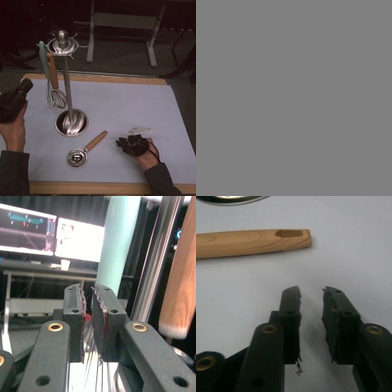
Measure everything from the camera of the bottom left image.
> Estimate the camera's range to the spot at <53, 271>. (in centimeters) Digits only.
111.5
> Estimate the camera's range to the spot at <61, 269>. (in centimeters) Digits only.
115.9
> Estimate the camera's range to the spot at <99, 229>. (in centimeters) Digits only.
176.5
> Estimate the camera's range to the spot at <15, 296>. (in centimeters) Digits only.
180.9
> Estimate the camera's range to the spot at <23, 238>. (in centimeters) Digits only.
143.4
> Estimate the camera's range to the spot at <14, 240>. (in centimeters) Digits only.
139.8
